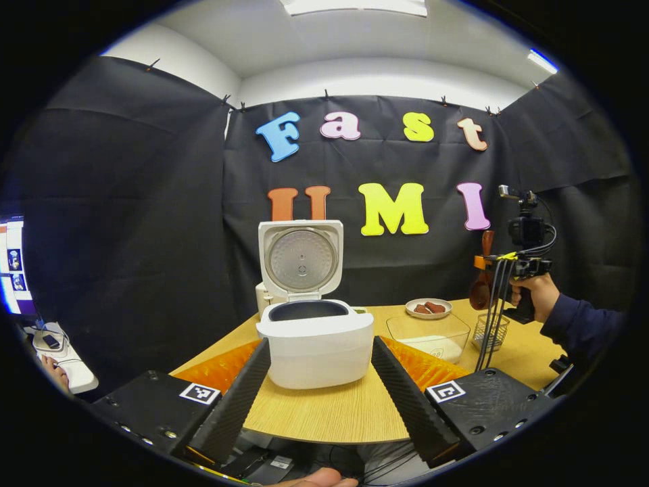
<question>I need to know if the rice cooker at <314, 341> is closer than 30 in to the camera. Yes or no?</question>
<answer>yes</answer>
<question>Please verify whether the lens is less than 82 in from the spot at <454, 268>. Yes or no?</question>
<answer>yes</answer>
<question>What's the range from the camera to the small plate at <428, 308>? [inches]</question>
<answer>31.0</answer>
<question>Can you tell how far the wooden spoon at <481, 284> is from the camera? [inches]</question>
<answer>15.4</answer>
<question>Estimate the distance between the camera and the spot at <357, 329>. [inches]</question>
<answer>13.1</answer>
<question>What's the depth to the spot at <349, 228>? [inches]</question>
<answer>40.9</answer>
<question>What's the camera depth reading for the spot at <374, 140>? [inches]</question>
<answer>40.3</answer>
